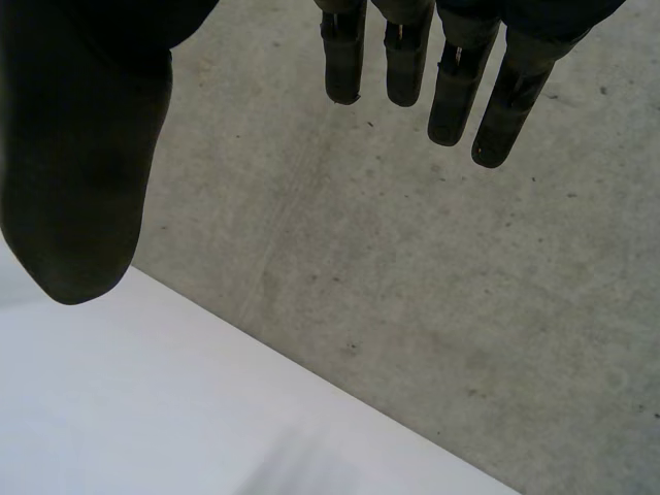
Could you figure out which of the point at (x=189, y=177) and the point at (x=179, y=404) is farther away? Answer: The point at (x=189, y=177).
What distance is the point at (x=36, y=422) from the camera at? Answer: Around 385 millimeters.
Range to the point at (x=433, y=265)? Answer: Around 648 millimeters.
